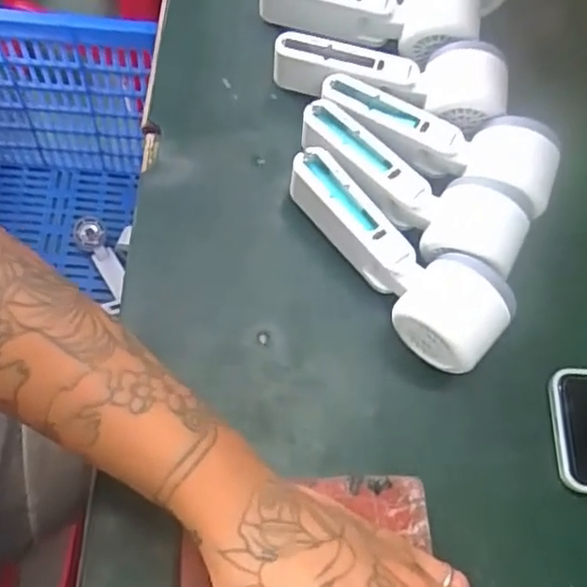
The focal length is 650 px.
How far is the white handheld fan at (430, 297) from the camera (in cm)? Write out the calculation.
Edges: (290, 175), (507, 329)
Actual size ≈ 16.9 cm
Apparent size = √((507 - 290)² + (329 - 175)²) = 266 px
Depth = focal length · actual size / apparent size = 650 · 16.9 / 266 = 41.3 cm
